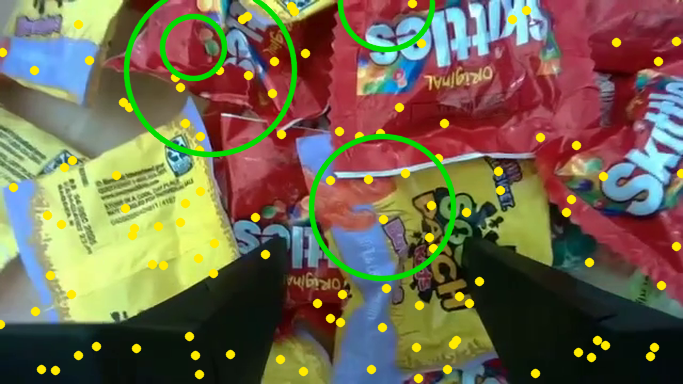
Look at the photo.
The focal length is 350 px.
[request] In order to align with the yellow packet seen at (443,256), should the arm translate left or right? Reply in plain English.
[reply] My answer: right.
